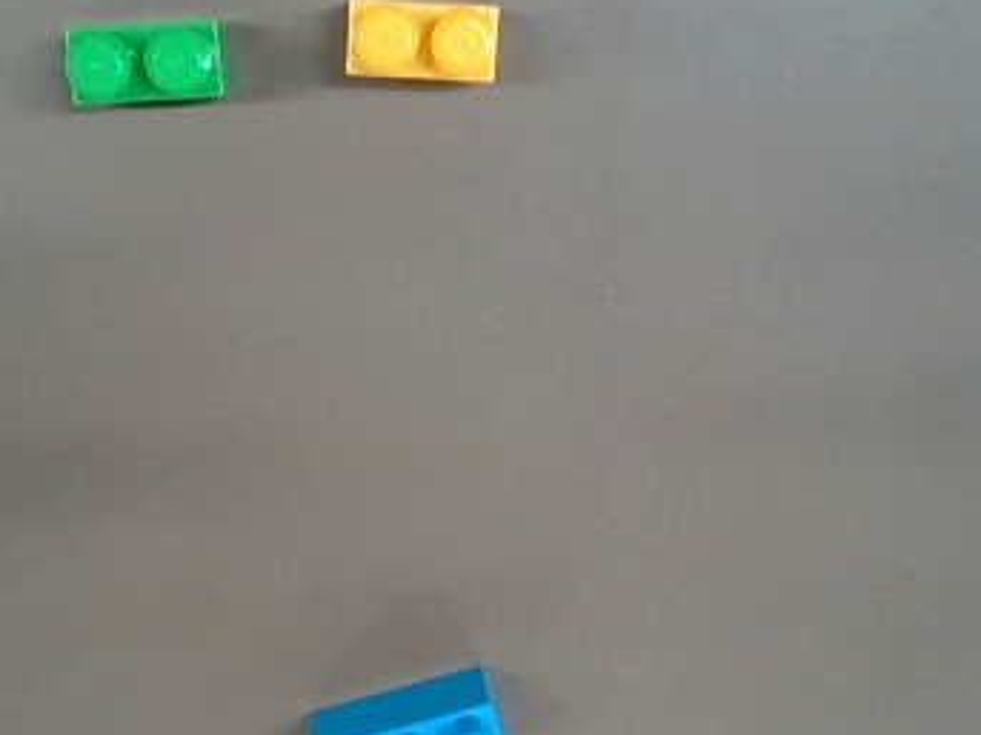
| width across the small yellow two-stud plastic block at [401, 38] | 1.2 inches |
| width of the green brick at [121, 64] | 1.2 inches |
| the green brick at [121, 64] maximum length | 2.4 inches |
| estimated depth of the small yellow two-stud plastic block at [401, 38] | 17.6 inches |
